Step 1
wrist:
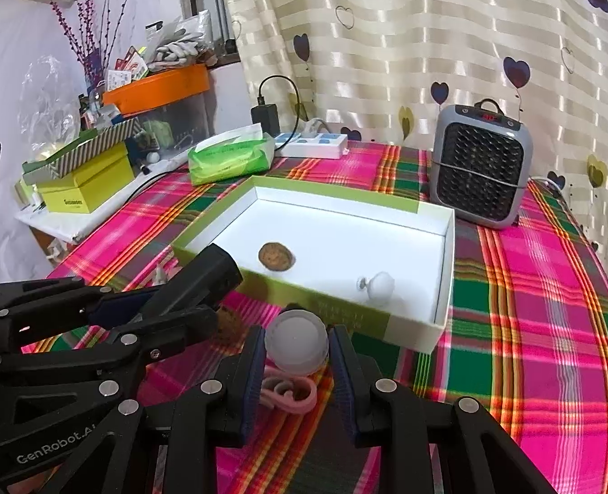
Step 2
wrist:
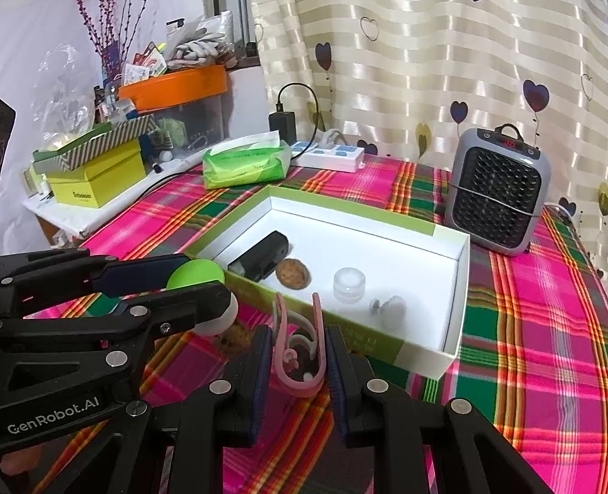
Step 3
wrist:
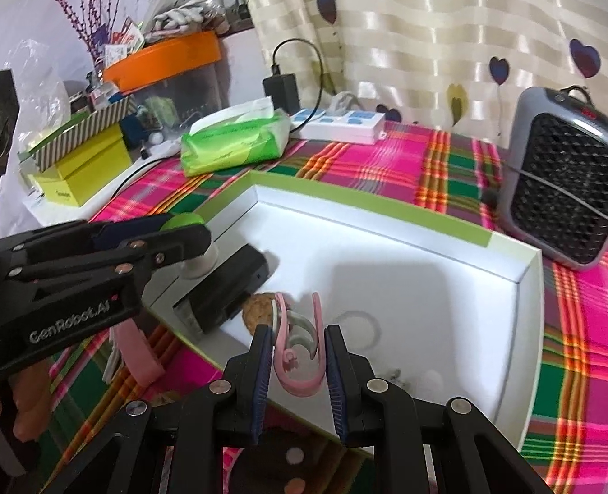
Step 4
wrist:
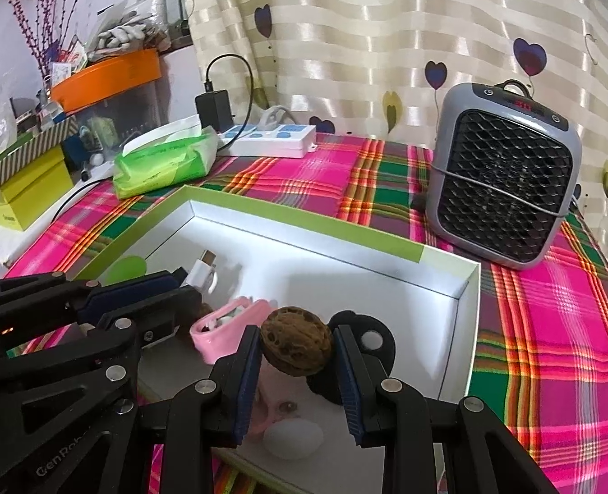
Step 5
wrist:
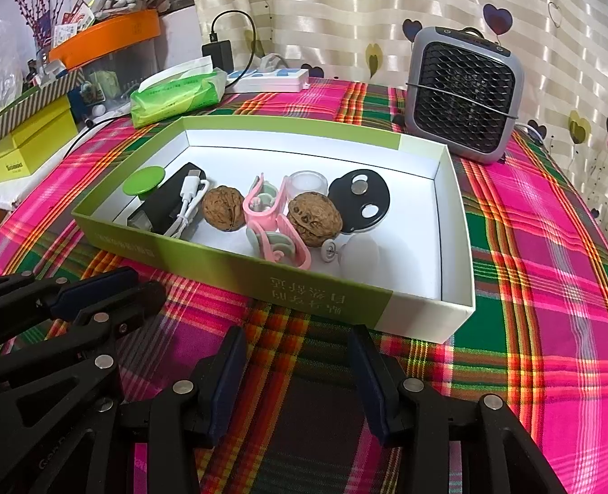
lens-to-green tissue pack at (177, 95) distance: 32.1cm
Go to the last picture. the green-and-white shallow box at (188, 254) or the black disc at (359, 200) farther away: the black disc
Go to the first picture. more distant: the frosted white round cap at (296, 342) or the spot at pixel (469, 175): the spot at pixel (469, 175)
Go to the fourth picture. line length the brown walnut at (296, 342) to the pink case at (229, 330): 4.4cm
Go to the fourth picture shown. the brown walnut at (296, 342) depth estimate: 10.3cm
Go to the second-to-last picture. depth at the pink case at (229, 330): 13.0cm
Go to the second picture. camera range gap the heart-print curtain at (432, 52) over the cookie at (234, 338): 20.2cm
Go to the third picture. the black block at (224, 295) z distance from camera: 15.7cm
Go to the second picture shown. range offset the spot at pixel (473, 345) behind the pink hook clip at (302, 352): 7.5cm
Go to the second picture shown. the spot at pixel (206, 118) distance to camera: 62.2cm
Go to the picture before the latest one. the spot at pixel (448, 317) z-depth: 15.6cm
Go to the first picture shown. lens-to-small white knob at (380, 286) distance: 20.1cm
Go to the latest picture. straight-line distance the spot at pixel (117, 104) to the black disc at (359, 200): 60.3cm
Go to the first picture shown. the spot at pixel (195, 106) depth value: 61.6cm
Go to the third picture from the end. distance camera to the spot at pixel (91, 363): 15.2cm
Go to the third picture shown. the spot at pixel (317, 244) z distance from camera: 21.0cm
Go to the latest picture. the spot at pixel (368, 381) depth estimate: 8.3cm
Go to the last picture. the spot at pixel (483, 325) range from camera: 12.7cm
